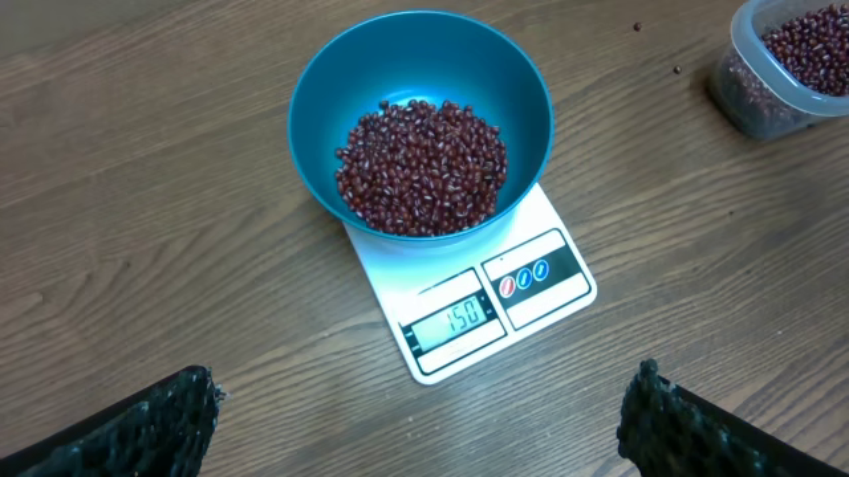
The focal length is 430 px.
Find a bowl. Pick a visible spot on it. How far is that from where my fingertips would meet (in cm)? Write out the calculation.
Where the fingertips would meet: at (422, 391), depth ≈ 9.5 cm
Bowl: at (431, 57), depth ≈ 32.6 cm
Ahead = object depth - fingertip depth = 32.6 - 9.5 = 23.1 cm
Right of the fingertips ≈ 0.5 cm
Down from the fingertips ≈ -17.2 cm
Distance = sqrt(ahead^2 + right^2 + down^2) = sqrt(23.1^2 + 0.5^2 + (-17.2)^2) = 28.8 cm
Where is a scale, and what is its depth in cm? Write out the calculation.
Position in the image: (472, 292)
Edge pixels: (382, 308), (560, 220)
Size in the image = sqrt((560 - 382)^2 + (308 - 220)^2) = 199 px
Physical size ≈ 15.3 cm
Distance = focal length * physical size / size in the image = 430 * 15.3 / 199 = 33.1 cm
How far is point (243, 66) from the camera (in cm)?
41.5
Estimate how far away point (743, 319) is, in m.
0.331
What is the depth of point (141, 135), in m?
0.390
